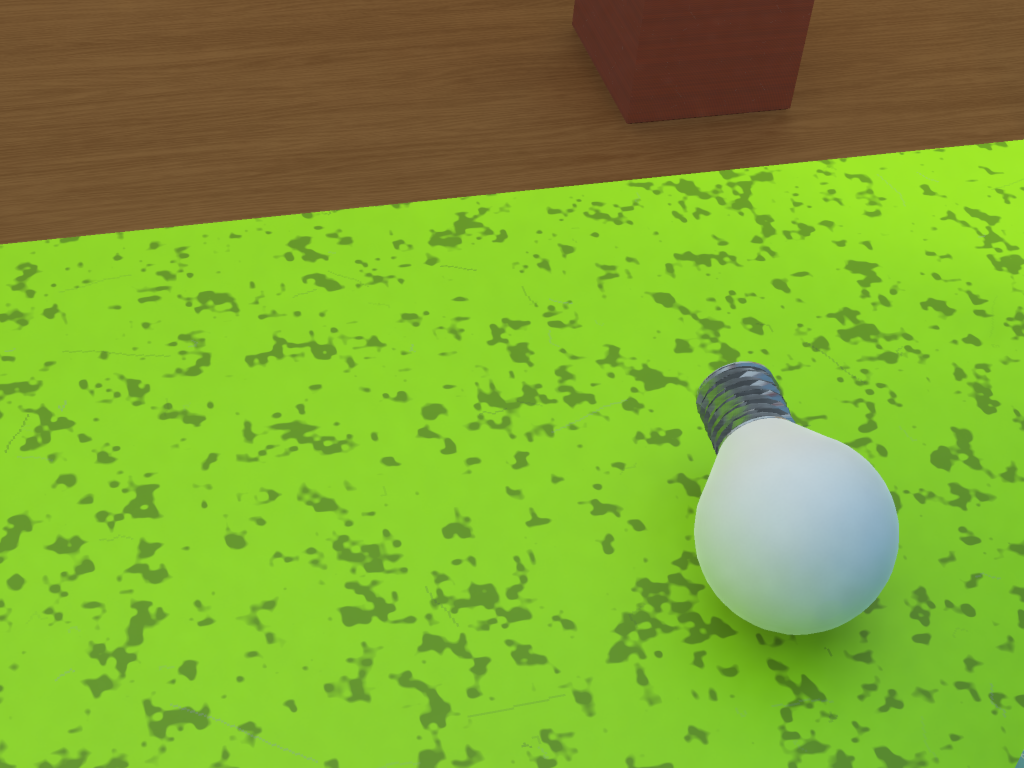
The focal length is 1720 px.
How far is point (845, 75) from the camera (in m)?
2.288
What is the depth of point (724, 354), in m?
0.584
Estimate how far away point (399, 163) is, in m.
2.063
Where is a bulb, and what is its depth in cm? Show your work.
Position in the image: (787, 512)
Endpoints: (707, 579), (835, 440)
Apparent size = √((835 - 707)² + (579 - 440)²) = 189 px
Actual size ≈ 5.3 cm
Distance = focal length × actual size / apparent size = 1720 × 5.3 / 189 = 48.2 cm
